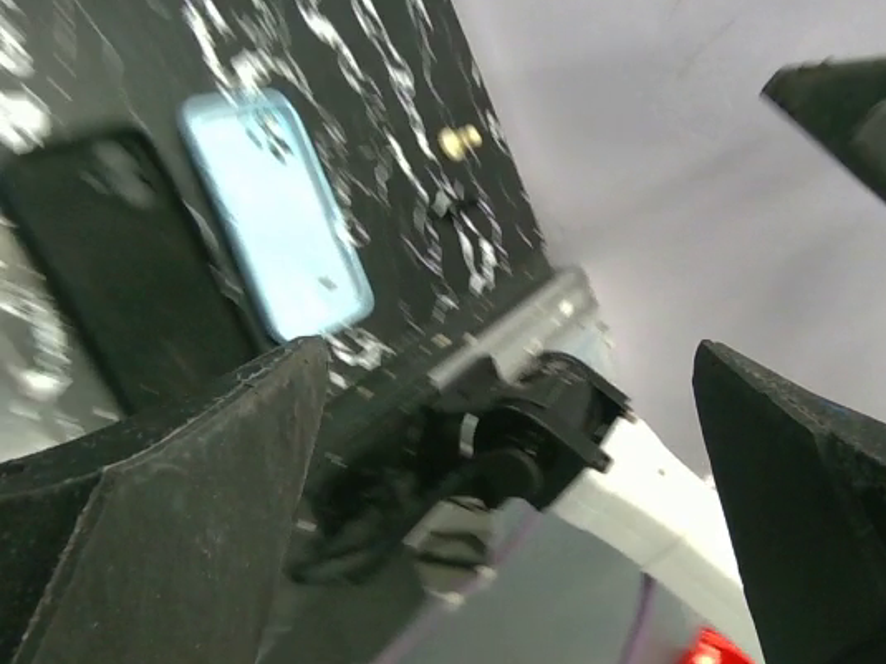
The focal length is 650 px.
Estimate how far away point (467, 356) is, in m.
0.53
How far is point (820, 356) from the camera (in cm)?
59.2
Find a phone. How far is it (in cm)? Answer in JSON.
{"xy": [255, 158], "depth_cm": 40.3}
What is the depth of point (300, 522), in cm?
37.7
